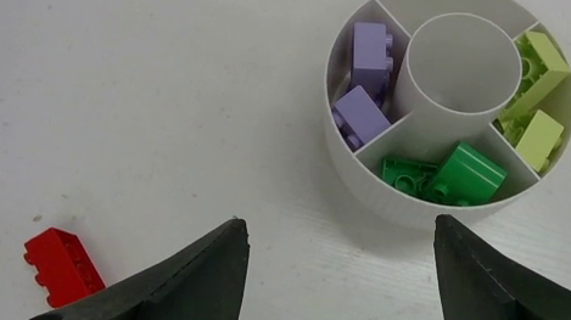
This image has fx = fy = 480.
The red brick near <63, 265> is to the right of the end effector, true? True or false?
false
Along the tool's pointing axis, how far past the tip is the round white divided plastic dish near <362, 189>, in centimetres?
8.9 cm
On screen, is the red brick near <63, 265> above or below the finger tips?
below
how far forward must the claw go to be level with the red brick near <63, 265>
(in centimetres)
6.0 cm
